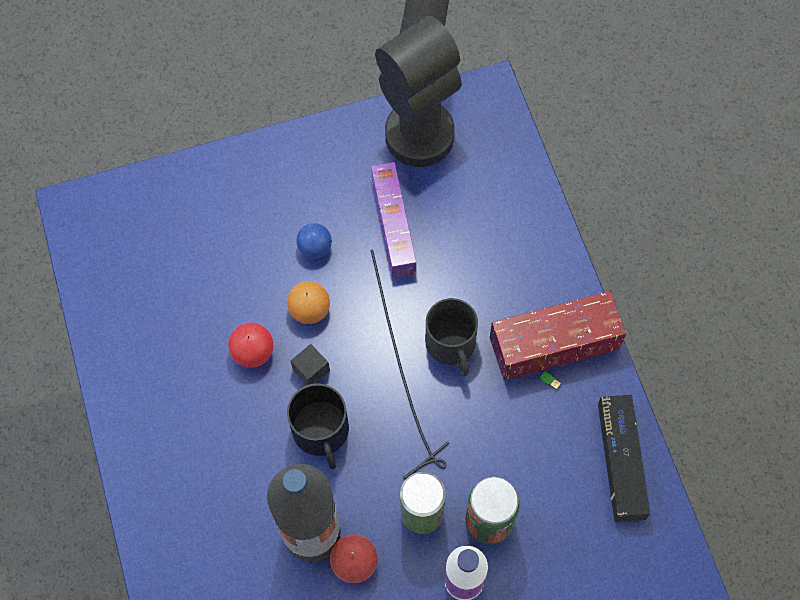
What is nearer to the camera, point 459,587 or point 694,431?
point 459,587

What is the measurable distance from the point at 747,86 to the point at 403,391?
1564 mm

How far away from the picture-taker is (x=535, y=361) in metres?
2.005

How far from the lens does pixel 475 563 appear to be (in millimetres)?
1780

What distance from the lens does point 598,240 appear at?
9.875 feet

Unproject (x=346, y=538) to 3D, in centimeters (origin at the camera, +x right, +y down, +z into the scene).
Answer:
(-7.9, 35.2, 189.8)

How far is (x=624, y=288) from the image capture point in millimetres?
2962

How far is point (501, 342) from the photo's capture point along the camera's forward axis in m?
2.000

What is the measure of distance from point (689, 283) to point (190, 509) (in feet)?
4.748

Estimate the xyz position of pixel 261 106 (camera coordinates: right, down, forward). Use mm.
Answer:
(-341, -476, 3161)

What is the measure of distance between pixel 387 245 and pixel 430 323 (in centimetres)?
14.8

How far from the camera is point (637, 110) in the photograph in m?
3.146

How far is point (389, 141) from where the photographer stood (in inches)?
85.93

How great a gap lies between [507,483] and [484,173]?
593 millimetres

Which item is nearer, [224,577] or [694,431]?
[224,577]

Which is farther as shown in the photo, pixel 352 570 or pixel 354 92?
pixel 354 92

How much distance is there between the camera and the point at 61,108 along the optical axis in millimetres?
3164

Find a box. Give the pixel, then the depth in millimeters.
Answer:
[557,335], 2004 millimeters
